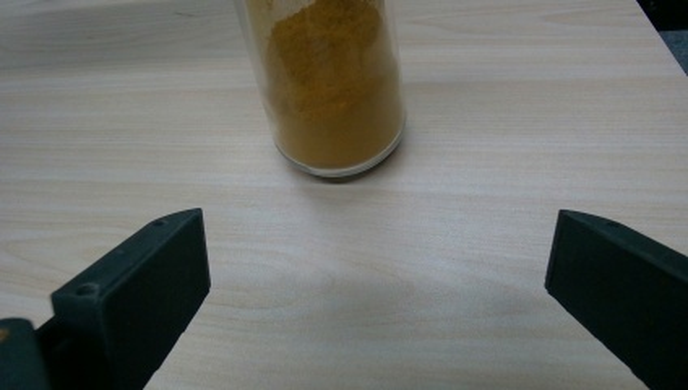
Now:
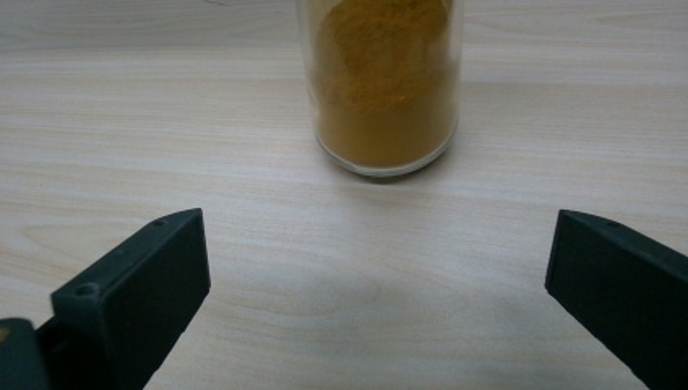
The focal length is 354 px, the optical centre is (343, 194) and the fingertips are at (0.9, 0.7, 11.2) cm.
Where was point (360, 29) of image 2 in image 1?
[306, 42]
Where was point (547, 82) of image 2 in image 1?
[493, 79]
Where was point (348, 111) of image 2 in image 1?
[296, 119]
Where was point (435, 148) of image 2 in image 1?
[384, 148]
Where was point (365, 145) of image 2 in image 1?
[317, 149]
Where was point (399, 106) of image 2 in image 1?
[342, 112]
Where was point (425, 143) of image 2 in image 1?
[373, 144]
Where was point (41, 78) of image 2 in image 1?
[16, 97]
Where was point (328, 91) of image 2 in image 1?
[279, 102]
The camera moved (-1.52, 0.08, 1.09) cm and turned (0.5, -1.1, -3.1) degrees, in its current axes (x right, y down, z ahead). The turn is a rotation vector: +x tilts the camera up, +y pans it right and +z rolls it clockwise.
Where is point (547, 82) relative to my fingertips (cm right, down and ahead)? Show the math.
Same point in image 1: (493, 79)
Lens distortion: small
Corrected for the turn = (493, 79) rotated by (-0.5, 1.1, 3.1) degrees = (507, 90)
Shift in x = 507 − 547 = -40 px
Pixels from centre = 507 − 343 = 164 px
Depth = (focal length × move right − pixels from centre × move ahead) ÷ shift = (354 × (-1.52) − 164 × 1.09) ÷ (-40) = (-538.08 − 178.76) ÷ (-40) = -716.84 ÷ (-40) = 17.9 cm
Right of the camera = (x − centre x) × depth ÷ focal length = (547 − 343) × 17.9 ÷ 354 = 10.3 cm
Down from the camera = (y − centre y) × depth ÷ focal length = (82 − 194) × 17.9 ÷ 354 = -5.7 cm
From the fingertips = (right, down, depth) − fingertips = (10.3, -5.7, 17.9) − (0.9, 0.7, 11.2) = (9.4, -6.4, 6.7) cm
Between the fingers? no
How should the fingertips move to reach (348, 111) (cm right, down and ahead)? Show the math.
Same point in image 1: (296, 119)
Lens distortion: small
Corrected for the turn = (296, 119) rotated by (-0.5, 1.1, 3.1) degrees = (307, 120)
Shift in x = 307 − 348 = -41 px
Pixels from centre = 307 − 343 = -36 px
Depth = (focal length × move right − pixels from centre × move ahead) ÷ shift = (354 × (-1.52) − (-36) × 1.09) ÷ (-41) = (-538.08 − (-39.24)) ÷ (-41) = -498.84 ÷ (-41) = 12.2 cm
Right of the camera = (x − centre x) × depth ÷ focal length = (348 − 343) × 12.2 ÷ 354 = 0.2 cm
Down from the camera = (y − centre y) × depth ÷ focal length = (111 − 194) × 12.2 ÷ 354 = -2.9 cm
From the fingertips = (right, down, depth) − fingertips = (0.2, -2.9, 12.2) − (0.9, 0.7, 11.2) = (-0.7, -3.6, 1.0) cm
Between the fingers? no
